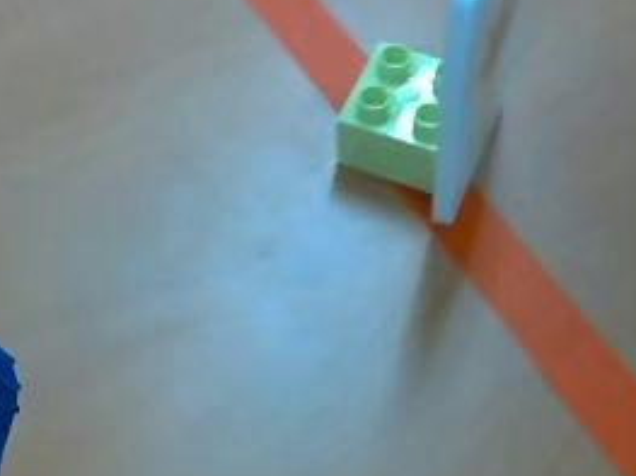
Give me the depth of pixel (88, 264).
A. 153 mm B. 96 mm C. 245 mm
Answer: C
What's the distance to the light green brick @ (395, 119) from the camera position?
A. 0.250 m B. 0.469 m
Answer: A
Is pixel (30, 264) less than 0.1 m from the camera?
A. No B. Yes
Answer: A
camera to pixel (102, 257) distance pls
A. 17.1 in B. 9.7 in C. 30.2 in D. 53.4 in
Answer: B
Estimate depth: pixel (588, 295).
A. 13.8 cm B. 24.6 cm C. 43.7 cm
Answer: B
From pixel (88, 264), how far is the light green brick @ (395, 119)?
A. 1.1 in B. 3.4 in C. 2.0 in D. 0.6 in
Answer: B
